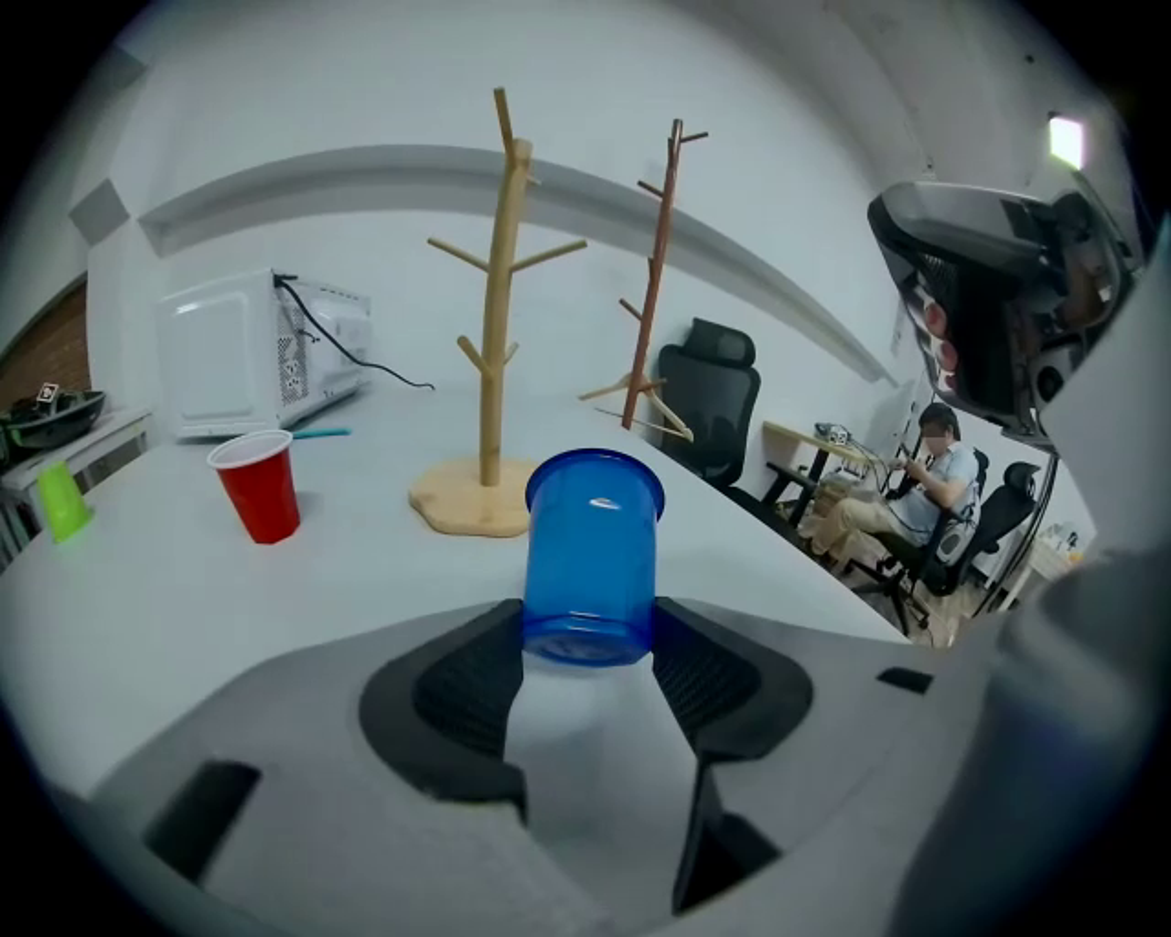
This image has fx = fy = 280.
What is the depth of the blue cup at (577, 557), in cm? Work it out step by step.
Real size ~ 4.6 cm
Edges: (530, 557), (654, 559)
Size in pixels = sqrt((654 - 530)**2 + (559 - 557)**2) = 124 px
Distance from the camera = focal length * real size / size in pixels = 280 * 4.6 / 124 = 10.4 cm
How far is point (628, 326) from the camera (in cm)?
101.5
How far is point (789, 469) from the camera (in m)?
1.00
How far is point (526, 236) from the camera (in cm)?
76.4
